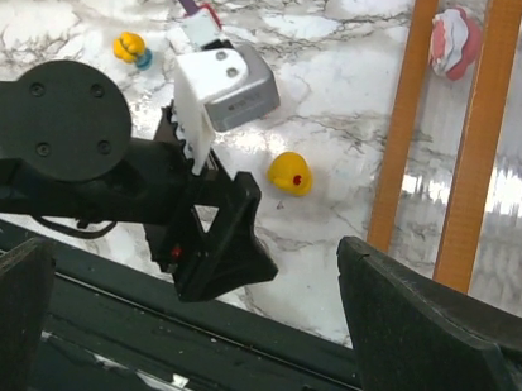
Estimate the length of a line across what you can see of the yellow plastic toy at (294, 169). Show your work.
Physical size ≈ 3.4 cm
Edge pixels: (284, 190), (301, 156)
Size in the image = √((301 − 284)² + (190 − 156)²) = 38 px
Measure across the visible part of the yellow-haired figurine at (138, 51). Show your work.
Physical size ≈ 4.6 cm
Edge pixels: (115, 40), (152, 59)
Size in the image = √((152 − 115)² + (59 − 40)²) = 42 px
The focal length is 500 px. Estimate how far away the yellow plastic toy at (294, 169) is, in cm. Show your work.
Distance from the camera = focal length × physical size / size in the image = 500 × 3.4 / 38 = 44.7 cm
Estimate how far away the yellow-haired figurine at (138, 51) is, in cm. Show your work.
Distance from the camera = focal length × physical size / size in the image = 500 × 4.6 / 42 = 54.8 cm
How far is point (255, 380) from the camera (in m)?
0.482
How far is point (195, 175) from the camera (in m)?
0.302
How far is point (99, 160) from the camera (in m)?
0.223
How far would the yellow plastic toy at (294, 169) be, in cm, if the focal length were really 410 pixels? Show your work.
Distance from the camera = focal length × physical size / size in the image = 410 × 3.4 / 38 = 36.7 cm
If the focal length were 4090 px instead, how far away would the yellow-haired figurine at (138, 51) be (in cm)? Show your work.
Distance from the camera = focal length × physical size / size in the image = 4090 × 4.6 / 42 = 448.0 cm
